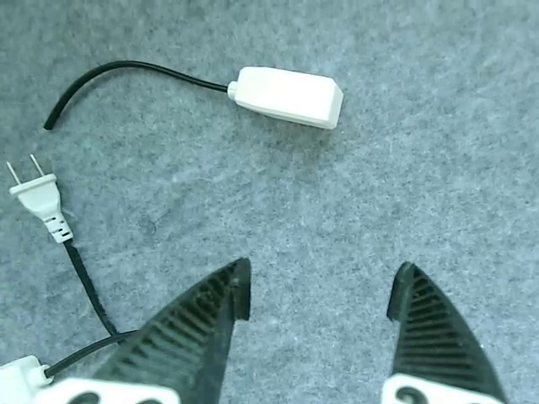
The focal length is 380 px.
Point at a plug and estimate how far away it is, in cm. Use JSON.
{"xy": [38, 198], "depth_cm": 21.7}
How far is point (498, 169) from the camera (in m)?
0.201
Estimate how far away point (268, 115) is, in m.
0.203
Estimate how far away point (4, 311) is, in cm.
23.7
